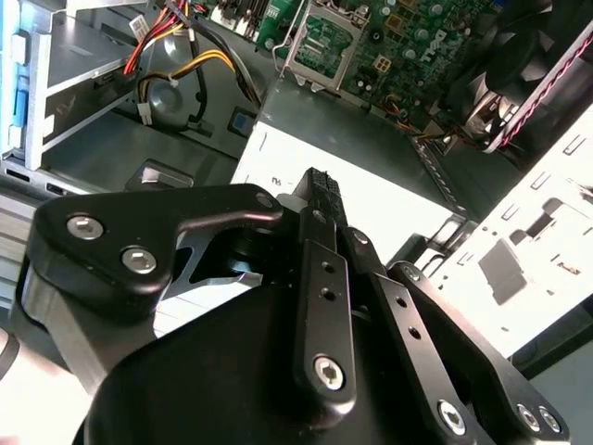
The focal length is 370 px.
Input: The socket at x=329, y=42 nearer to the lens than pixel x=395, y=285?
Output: Nope.
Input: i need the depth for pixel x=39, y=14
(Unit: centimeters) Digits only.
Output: 16.8
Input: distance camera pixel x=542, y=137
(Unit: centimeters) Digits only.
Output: 19.3
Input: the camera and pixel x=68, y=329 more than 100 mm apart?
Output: Nope.
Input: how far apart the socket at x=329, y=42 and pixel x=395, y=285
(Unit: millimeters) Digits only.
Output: 250
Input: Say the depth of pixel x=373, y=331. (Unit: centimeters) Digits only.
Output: 9.0
